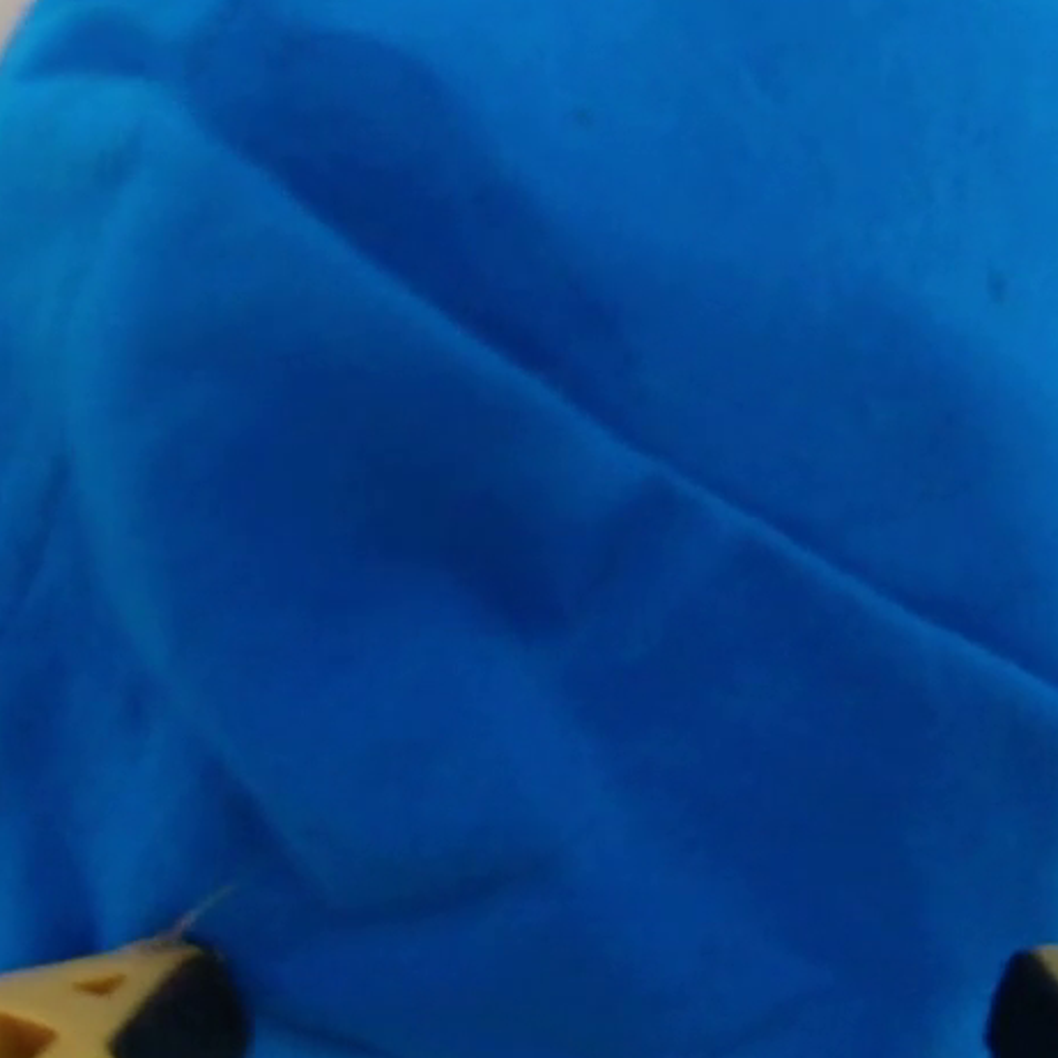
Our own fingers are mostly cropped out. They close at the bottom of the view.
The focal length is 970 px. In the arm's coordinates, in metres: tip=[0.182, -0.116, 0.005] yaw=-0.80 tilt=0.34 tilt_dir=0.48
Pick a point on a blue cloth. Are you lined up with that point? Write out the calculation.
Blue cloth: pixel (704, 433)
Going straight down, the gripper lands at: (622, 1012)
Offset right in the picture ≈ 0.006 m
Offset up in the picture ≈ 0.058 m
Picture right, in the arm's axes = (cos(yaw), sin(yaw)) = (cos(-0.80), sin(-0.80)) = (0.697, -0.717)
Picture up, in the arm's axes = (-sin(yaw), cos(yaw)) = (0.717, 0.697)
Move = offset right · picture right + offset up · picture up = 0.006 · (0.697, -0.717) + 0.058 · (0.717, 0.697) = (0.046, 0.036) m
Target = tip + move = (0.182, -0.116) + (0.046, 0.036) = (0.228, -0.080) m
Length of the move = √(0.046² + 0.036²) = 0.058 m
Lined up (within 0.02 m)? 0.058 ≥ 0.02, so no
